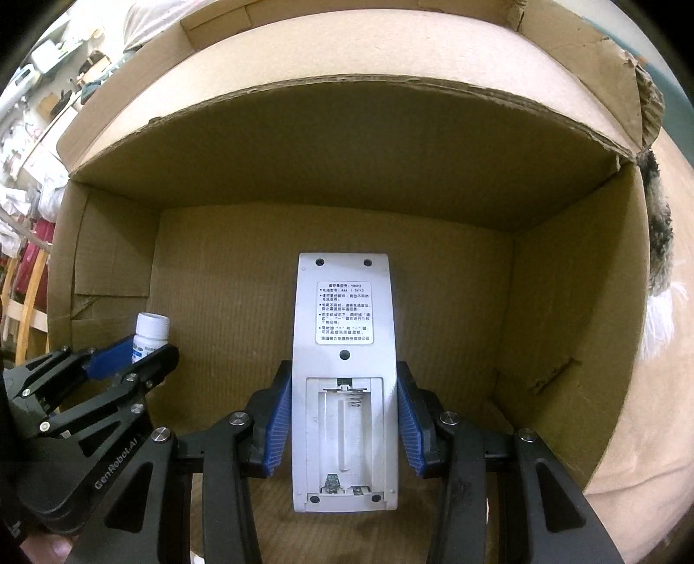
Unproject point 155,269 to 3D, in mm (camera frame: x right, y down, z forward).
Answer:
(-164, -27, 187)

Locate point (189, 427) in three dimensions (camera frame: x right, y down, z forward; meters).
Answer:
(-0.125, 0.102, 0.170)

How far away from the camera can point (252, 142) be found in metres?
0.081

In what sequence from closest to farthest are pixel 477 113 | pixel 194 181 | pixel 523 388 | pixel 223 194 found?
pixel 477 113
pixel 523 388
pixel 194 181
pixel 223 194

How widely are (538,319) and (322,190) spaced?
12.0cm

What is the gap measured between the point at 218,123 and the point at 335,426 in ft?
0.395

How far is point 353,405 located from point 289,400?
0.027 metres

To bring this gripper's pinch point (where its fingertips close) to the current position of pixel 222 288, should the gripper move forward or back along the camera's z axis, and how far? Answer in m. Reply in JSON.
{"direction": "forward", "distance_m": 0.041}

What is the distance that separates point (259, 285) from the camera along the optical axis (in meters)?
0.164

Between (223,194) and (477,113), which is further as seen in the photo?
(223,194)

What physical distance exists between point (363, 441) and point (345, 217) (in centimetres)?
11.9

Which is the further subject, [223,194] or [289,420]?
[223,194]

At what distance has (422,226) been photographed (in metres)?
0.142

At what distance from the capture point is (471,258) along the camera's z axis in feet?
0.444

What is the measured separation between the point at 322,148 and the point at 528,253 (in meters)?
0.110

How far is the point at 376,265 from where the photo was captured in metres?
0.122

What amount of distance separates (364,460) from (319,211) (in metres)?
0.135

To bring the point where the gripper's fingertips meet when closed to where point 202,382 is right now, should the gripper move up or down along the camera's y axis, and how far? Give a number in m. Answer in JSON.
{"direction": "down", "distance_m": 0.024}

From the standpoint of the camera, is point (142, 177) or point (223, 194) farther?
point (223, 194)

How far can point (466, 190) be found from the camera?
0.094 m

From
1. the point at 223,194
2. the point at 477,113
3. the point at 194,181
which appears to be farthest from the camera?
the point at 223,194

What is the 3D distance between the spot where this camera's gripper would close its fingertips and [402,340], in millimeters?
37

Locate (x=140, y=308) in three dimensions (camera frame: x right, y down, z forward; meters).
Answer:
(-0.178, 0.007, 0.183)

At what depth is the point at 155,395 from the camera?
0.594 feet

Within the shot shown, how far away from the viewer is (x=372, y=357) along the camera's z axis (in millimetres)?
107

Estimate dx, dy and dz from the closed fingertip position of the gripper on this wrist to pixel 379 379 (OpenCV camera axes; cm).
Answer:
(1.3, -0.5, -2.5)

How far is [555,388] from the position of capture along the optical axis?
0.070m
